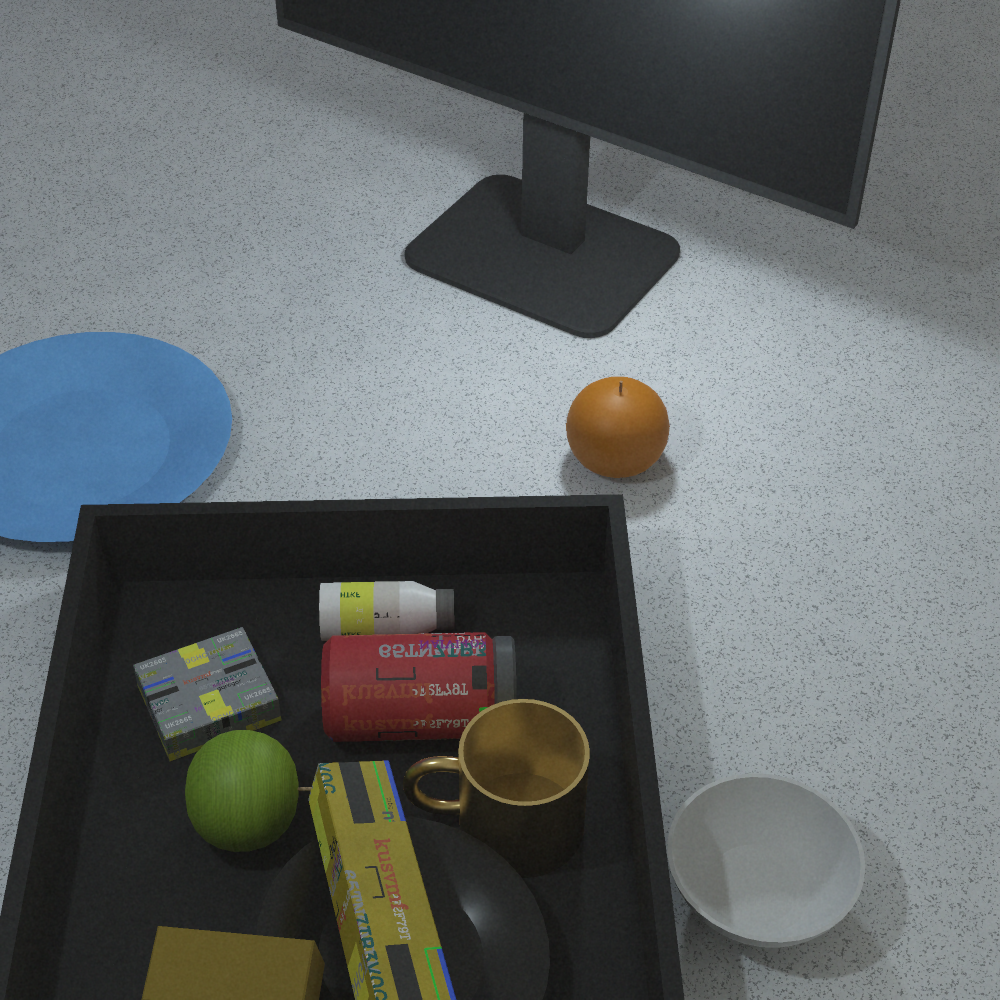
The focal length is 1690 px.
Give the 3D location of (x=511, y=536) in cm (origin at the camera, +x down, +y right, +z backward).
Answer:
(2.7, 0.9, -126.8)

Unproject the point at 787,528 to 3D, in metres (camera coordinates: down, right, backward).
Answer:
(0.023, 0.227, -1.338)

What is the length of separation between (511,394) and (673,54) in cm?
31.0

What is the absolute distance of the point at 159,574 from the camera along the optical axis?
4.214 ft

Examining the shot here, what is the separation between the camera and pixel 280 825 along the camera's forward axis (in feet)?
3.569

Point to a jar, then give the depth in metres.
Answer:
[412, 684], 1.137 metres

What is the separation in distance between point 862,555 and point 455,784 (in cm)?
38.2

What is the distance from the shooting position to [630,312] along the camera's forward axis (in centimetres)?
152.7

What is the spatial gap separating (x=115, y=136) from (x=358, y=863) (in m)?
0.975

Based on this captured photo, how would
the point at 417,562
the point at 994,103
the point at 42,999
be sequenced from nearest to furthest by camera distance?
the point at 42,999 → the point at 417,562 → the point at 994,103

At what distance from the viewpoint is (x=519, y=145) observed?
1.715 m

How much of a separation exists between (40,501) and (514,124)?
0.672 m

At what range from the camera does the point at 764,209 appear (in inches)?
64.57

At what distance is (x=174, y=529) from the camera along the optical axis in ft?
4.102

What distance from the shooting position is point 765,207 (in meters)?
1.643

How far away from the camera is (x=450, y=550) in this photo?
50.26 inches

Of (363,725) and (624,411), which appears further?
(624,411)

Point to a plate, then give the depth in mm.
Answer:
(102, 428), 1408 mm

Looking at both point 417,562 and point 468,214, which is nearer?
point 417,562
